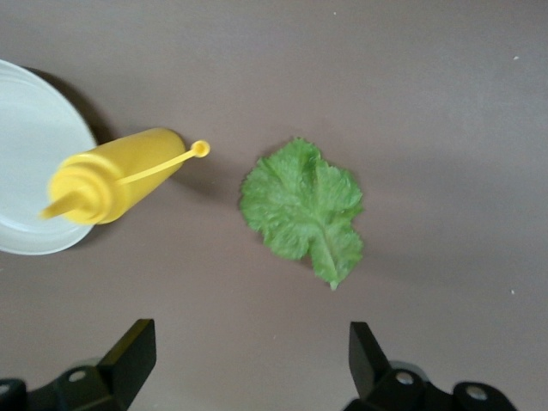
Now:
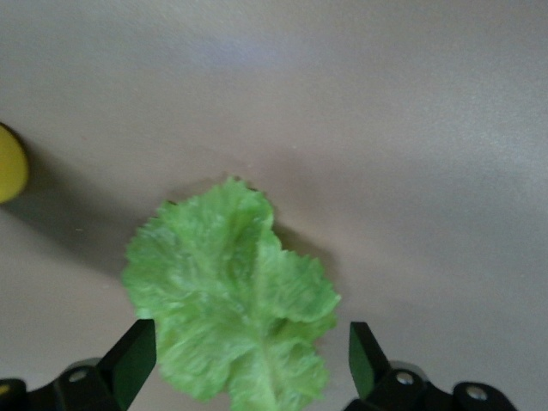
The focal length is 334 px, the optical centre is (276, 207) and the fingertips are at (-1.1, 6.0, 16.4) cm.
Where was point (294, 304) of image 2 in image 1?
[338, 197]
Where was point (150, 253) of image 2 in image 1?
[256, 187]
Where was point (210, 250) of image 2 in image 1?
[289, 178]
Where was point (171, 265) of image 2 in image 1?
[268, 191]
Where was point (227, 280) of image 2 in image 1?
[300, 194]
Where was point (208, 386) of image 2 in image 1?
[299, 252]
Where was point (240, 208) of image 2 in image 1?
[303, 152]
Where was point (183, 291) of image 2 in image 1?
[277, 205]
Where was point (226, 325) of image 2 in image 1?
[302, 220]
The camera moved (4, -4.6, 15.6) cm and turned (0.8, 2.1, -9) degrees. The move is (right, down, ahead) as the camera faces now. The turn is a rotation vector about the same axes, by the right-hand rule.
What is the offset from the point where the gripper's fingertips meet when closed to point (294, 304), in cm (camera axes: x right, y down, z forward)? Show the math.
In image 1: (338, 197)
Lens distortion: small
Corrected for the turn = (338, 197) rotated by (-0.8, -2.1, 9) degrees = (326, 210)
Parallax in y = 210 − 304 = -94 px
Pixels from centre = 210 − 207 = 3 px
Depth = (focal length × move down − pixels from centre × move ahead) ÷ parallax = (334 × (-4.6) − 3 × 15.6) ÷ (-94) = (-1536.4 − 46.8) ÷ (-94) = -1583.2 ÷ (-94) = 16.8 cm
Right of the camera = (x − centre x) × depth ÷ focal length = (294 − 276) × 16.8 ÷ 334 = 0.9 cm
Down from the camera = (y − centre y) × depth ÷ focal length = (304 − 207) × 16.8 ÷ 334 = 4.9 cm
From the fingertips = (right, down, depth) − fingertips = (0.9, 4.9, 16.8) − (-1.1, 6.0, 16.4) = (2.0, -1.1, 0.4) cm
Is that point where the fingertips would close? maybe
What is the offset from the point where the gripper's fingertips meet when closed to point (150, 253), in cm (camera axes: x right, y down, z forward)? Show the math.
In image 1: (256, 187)
Lens distortion: small
Corrected for the turn = (256, 187) rotated by (-0.8, -2.1, 9) degrees = (247, 188)
Parallax in x = 247 − 150 = 97 px
Pixels from centre = 247 − 276 = -29 px
Depth = (focal length × move right − pixels from centre × move ahead) ÷ parallax = (334 × 4 − (-29) × 15.6) ÷ 97 = (1336 − (-452.4)) ÷ 97 = 1788.4 ÷ 97 = 18.4 cm
Right of the camera = (x − centre x) × depth ÷ focal length = (150 − 276) × 18.4 ÷ 334 = -6.9 cm
Down from the camera = (y − centre y) × depth ÷ focal length = (253 − 207) × 18.4 ÷ 334 = 2.5 cm
From the fingertips = (right, down, depth) − fingertips = (-6.9, 2.5, 18.4) − (-1.1, 6.0, 16.4) = (-5.8, -3.5, 2.0) cm
Is that point where the fingertips would close? no
